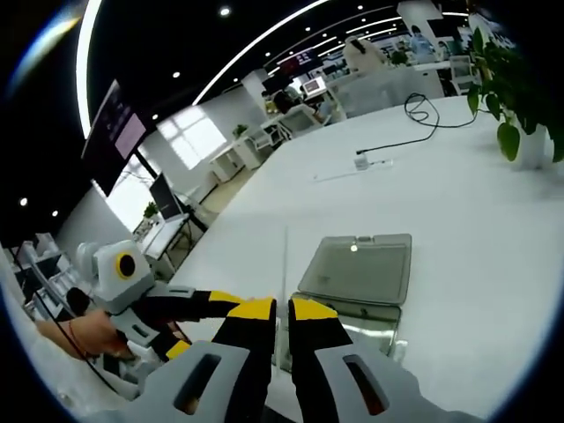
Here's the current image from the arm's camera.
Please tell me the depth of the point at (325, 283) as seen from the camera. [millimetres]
272 millimetres
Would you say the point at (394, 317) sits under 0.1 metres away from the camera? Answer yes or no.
no
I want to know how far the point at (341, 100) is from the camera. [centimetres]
145.5 centimetres
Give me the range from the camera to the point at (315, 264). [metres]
0.309 metres
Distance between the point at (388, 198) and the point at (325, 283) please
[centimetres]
23.2 centimetres
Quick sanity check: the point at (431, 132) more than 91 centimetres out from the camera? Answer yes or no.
no
